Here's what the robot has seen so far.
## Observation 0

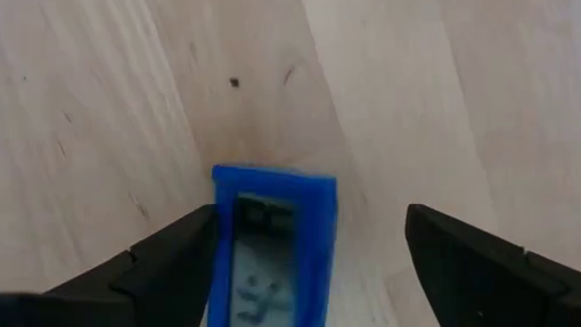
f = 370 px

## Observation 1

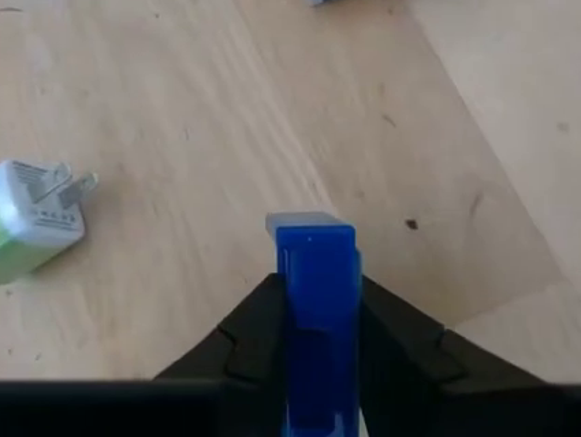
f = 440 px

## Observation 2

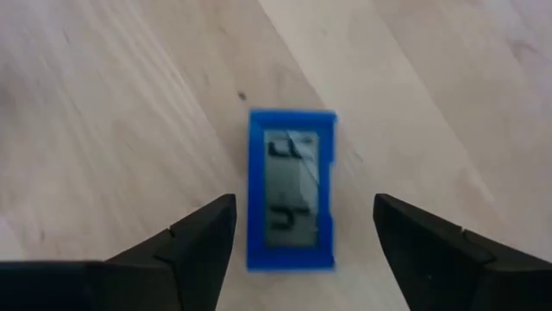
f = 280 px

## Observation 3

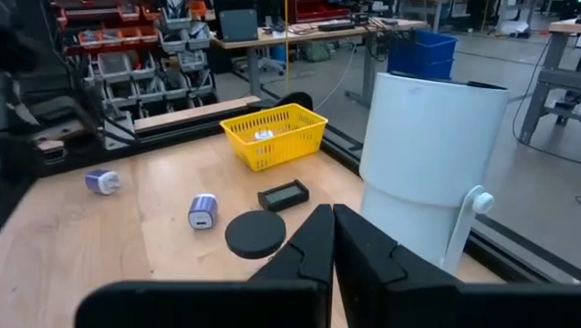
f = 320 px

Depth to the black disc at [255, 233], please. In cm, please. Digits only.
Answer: 24.3
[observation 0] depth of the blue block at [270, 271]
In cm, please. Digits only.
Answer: 10.9
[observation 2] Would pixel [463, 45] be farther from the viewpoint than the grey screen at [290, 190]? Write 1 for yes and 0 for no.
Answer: 1
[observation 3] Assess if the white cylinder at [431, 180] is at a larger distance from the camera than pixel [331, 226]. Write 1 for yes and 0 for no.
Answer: 1
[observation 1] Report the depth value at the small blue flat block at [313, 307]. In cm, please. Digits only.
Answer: 9.4
